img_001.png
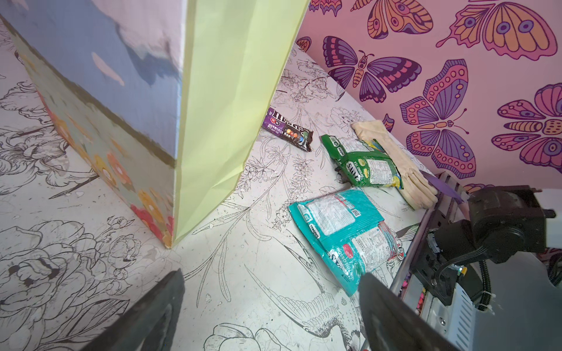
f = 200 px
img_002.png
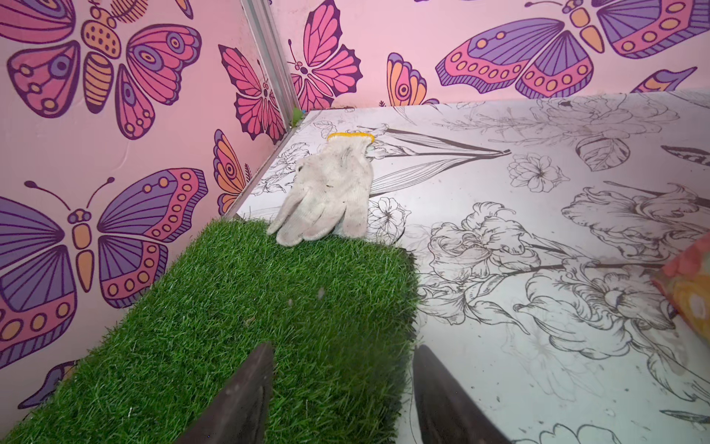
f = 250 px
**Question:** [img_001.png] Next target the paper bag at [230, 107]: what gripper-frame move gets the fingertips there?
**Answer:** It's 2.7 cm left, 6.5 cm up and 7.2 cm forward.

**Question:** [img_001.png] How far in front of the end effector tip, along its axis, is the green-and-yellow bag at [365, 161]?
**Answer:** That'd be 29.5 cm.

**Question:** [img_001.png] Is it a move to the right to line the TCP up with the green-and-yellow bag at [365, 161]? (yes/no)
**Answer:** yes

